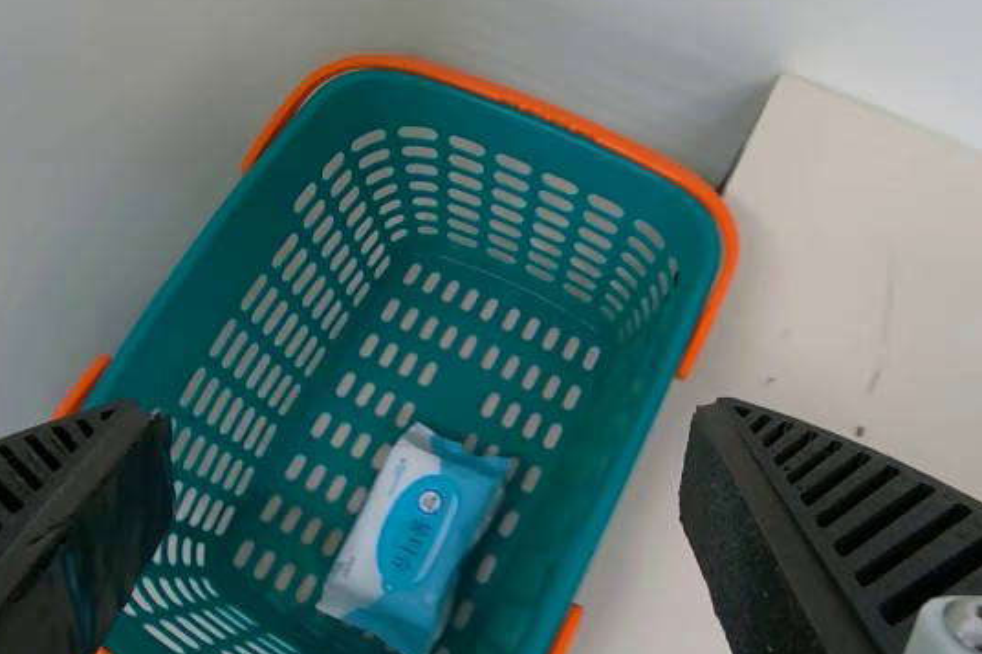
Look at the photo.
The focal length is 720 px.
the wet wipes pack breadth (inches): 2.9
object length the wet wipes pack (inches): 5.7
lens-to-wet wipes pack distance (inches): 18.8
